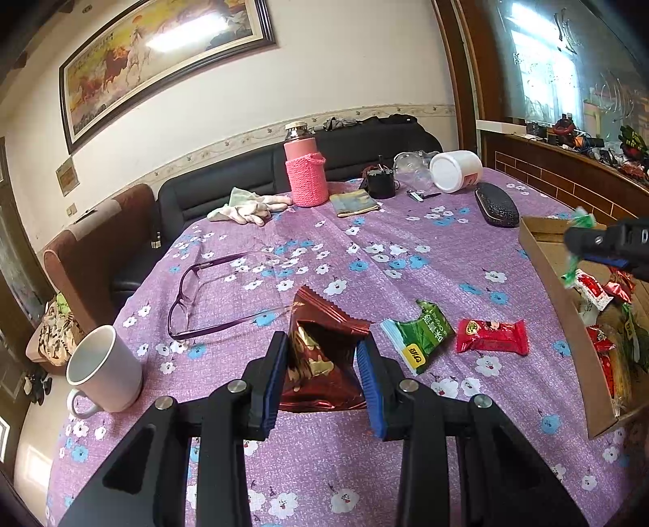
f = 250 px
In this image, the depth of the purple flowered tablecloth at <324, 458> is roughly five inches.
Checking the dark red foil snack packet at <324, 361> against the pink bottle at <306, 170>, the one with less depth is the dark red foil snack packet.
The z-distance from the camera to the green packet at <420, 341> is seven inches.
